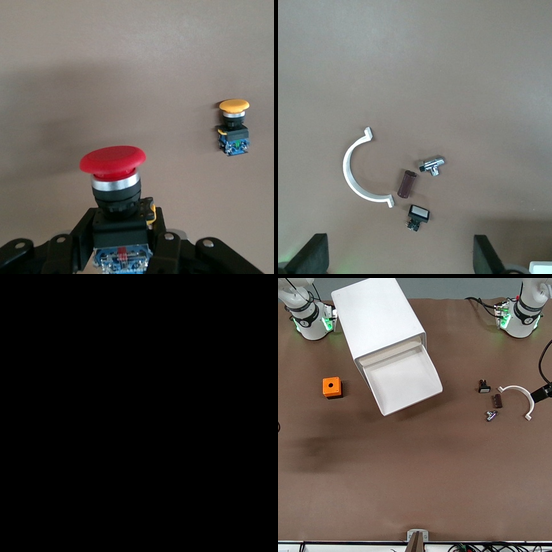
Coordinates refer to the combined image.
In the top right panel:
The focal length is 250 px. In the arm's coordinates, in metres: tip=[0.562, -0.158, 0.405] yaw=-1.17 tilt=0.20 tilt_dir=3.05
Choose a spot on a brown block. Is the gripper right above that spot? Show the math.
Brown block: at (406, 183)
Spot straight below the gripper: (428, 135)
Offset right in the picture ~ -0.053 m
Offset up in the picture ~ -0.110 m
Picture right, in the arm's axes = (cos(yaw), sin(yaw)) = (cos(-1.17), sin(-1.17)) = (0.390, -0.921)
Picture up, in the arm's axes = (-sin(yaw), cos(yaw)) = (0.921, 0.390)
Move = offset right * picture right + offset up * picture up = -0.053 * (0.390, -0.921) + (-0.110) * (0.921, 0.390) = (-0.122, 0.006) m
Goal = tip + move = (0.562, -0.158) + (-0.122, 0.006) = (0.440, -0.152) m
Length of the move = sqrt((-0.122)**2 + 0.006**2) = 0.122 m
Lined up (within 0.02 m)? 0.122 >= 0.02, so no
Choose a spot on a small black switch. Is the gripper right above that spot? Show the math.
Small black switch: at (417, 215)
Spot straight below the gripper: (428, 135)
Offset right in the picture ~ -0.027 m
Offset up in the picture ~ -0.190 m
Picture right, in the arm's axes = (cos(yaw), sin(yaw)) = (cos(-1.17), sin(-1.17)) = (0.390, -0.921)
Picture up, in the arm's axes = (-sin(yaw), cos(yaw)) = (0.921, 0.390)
Move = offset right * picture right + offset up * picture up = -0.027 * (0.390, -0.921) + (-0.190) * (0.921, 0.390) = (-0.186, -0.049) m
Goal = tip + move = (0.562, -0.158) + (-0.186, -0.049) = (0.376, -0.207) m
Length of the move = sqrt((-0.186)**2 + (-0.049)**2) = 0.192 m
Lined up (within 0.02 m)? 0.192 >= 0.02, so no
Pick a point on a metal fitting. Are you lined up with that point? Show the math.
Metal fitting: at (433, 165)
Spot straight below the gripper: (428, 135)
Offset right in the picture ~ 0.011 m
Offset up in the picture ~ -0.067 m
Picture right, in the arm's axes = (cos(yaw), sin(yaw)) = (cos(-1.17), sin(-1.17)) = (0.390, -0.921)
Picture up, in the arm's axes = (-sin(yaw), cos(yaw)) = (0.921, 0.390)
Move = offset right * picture right + offset up * picture up = 0.011 * (0.390, -0.921) + (-0.067) * (0.921, 0.390) = (-0.057, -0.036) m
Goal = tip + move = (0.562, -0.158) + (-0.057, -0.036) = (0.505, -0.194) m
Length of the move = sqrt((-0.057)**2 + (-0.036)**2) = 0.067 m
Lined up (within 0.02 m)? 0.067 >= 0.02, so no
